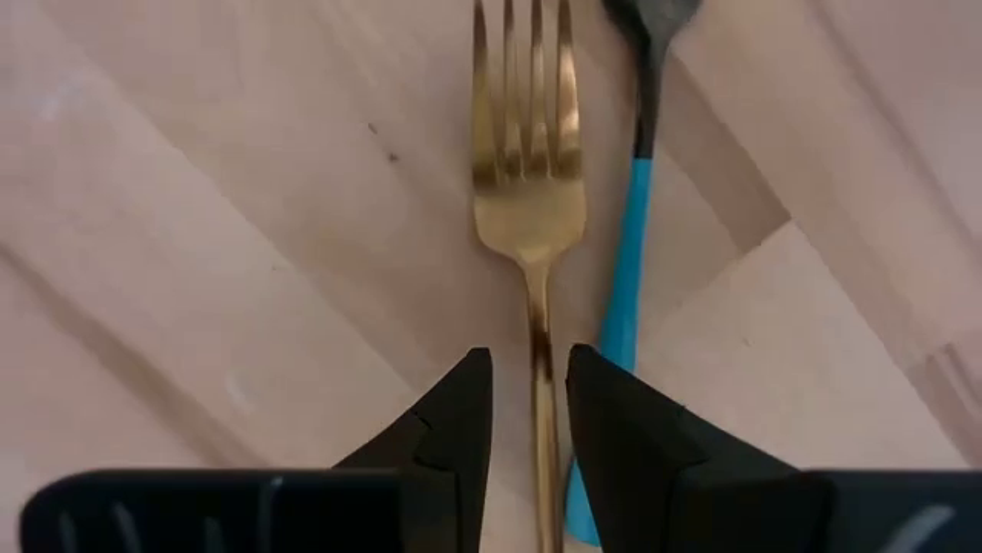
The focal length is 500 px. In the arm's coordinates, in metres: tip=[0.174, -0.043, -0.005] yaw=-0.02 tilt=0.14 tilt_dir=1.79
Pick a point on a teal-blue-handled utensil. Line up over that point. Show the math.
Teal-blue-handled utensil: pixel (629, 261)
Where the gripper would land: (533, 356)
Offset right in the picture ≈ 0.020 m
Offset up in the picture ≈ 0.021 m
Picture right, in the arm's axes = (cos(yaw), sin(yaw)) = (cos(-0.02), sin(-0.02)) = (1.000, -0.020)
Picture up, in the arm's axes = (-sin(yaw), cos(yaw)) = (0.020, 1.000)
Move = offset right × picture right + offset up × picture up = 0.020 × (1.000, -0.020) + 0.021 × (0.020, 1.000) = (0.020, 0.021) m
New position = tip + move = (0.174, -0.043) + (0.020, 0.021) = (0.194, -0.022) m
Length of the move = √(0.020² + 0.021²) = 0.029 m
Already lined up (within 0.02 m)? 0.029 ≥ 0.02, so no
